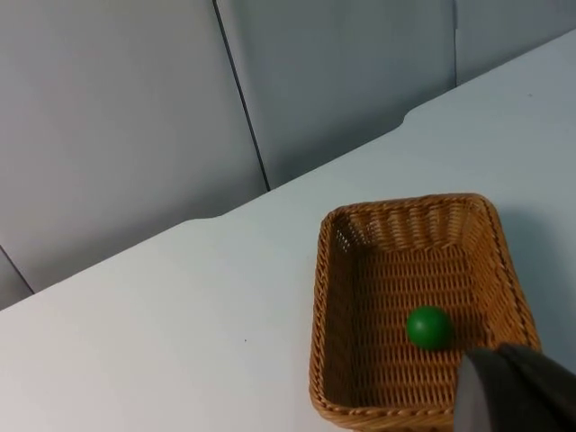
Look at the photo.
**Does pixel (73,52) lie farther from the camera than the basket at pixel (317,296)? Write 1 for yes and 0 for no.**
1

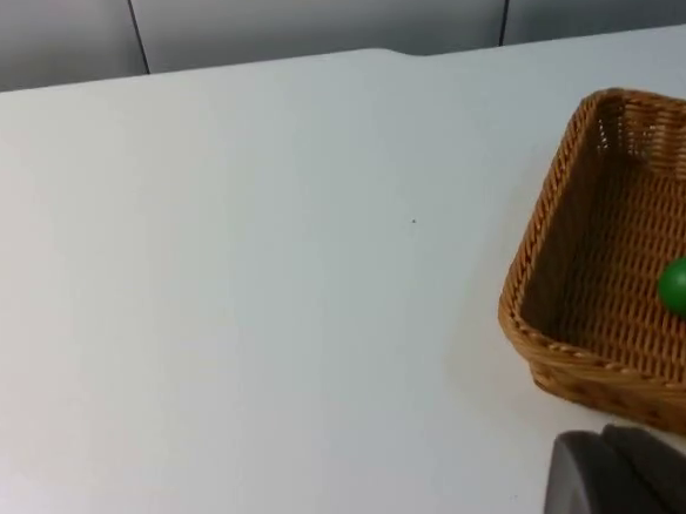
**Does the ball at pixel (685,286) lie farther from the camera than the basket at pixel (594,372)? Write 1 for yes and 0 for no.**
1

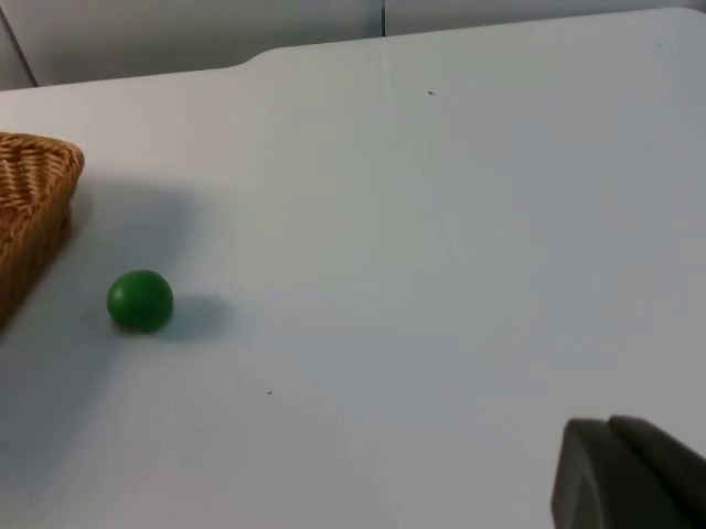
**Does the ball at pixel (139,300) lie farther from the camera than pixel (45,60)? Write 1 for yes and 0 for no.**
0

